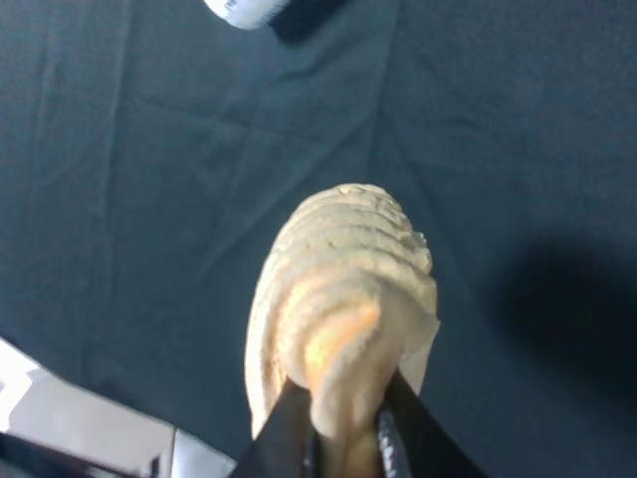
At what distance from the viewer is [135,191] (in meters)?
0.406

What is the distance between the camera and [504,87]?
0.269 m

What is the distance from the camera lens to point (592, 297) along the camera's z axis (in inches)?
10.02

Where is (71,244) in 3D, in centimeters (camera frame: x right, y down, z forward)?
(-18.2, 0.1, 45.0)

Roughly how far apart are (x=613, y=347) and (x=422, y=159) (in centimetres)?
11.7

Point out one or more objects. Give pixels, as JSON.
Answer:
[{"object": "loaf", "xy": [343, 289]}]

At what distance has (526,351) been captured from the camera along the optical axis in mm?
271

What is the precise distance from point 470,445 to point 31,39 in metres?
0.421

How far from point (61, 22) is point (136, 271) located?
0.625 ft

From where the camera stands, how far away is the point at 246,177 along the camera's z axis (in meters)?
0.349

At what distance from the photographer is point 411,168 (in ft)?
0.965

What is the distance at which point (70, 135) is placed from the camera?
1.453 ft

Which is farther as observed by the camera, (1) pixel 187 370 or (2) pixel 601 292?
(1) pixel 187 370

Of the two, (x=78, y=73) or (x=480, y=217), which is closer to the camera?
(x=480, y=217)

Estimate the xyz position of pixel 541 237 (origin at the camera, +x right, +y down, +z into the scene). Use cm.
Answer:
(9.9, -0.2, 26.4)

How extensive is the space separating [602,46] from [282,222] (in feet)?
0.580

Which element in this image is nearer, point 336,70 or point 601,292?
point 601,292

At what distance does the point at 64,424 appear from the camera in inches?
18.74
